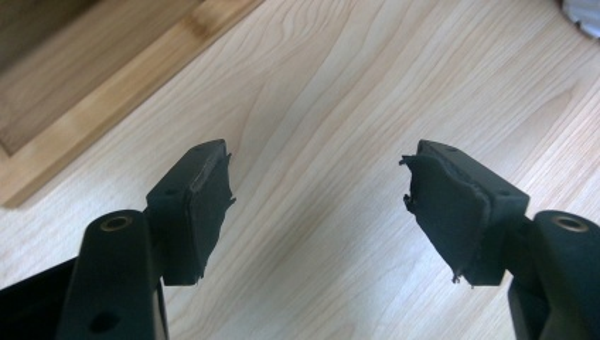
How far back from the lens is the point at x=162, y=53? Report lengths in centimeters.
19.0 cm
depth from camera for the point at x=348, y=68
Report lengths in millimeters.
194 mm
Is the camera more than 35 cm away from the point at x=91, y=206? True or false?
false
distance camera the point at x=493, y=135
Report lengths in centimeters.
18.2 cm
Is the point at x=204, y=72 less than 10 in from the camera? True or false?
true
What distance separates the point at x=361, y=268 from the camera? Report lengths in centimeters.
16.6 cm
